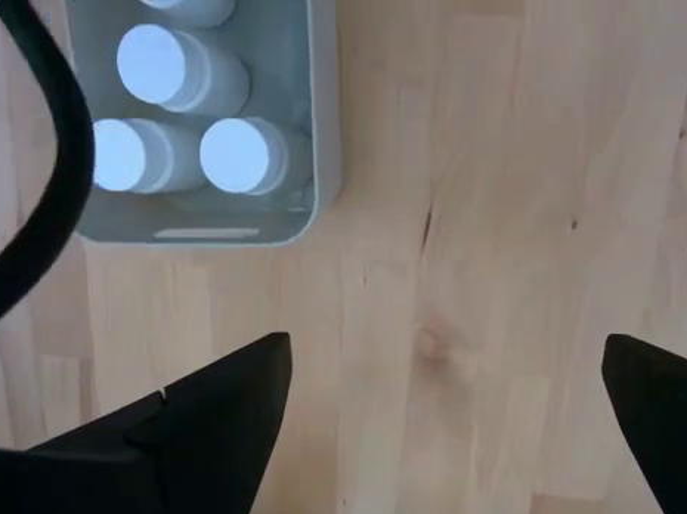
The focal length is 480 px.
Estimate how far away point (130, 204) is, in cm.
27.1
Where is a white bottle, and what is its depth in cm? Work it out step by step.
Position in the image: (256, 157)
Edges: (257, 118), (257, 194)
Apparent size = 194 − 118 = 76 px
Real size ≈ 3.6 cm
Distance from the camera = focal length × real size ÷ apparent size = 480 × 3.6 ÷ 76 = 22.7 cm
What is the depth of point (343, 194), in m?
0.30
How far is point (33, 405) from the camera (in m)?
0.36
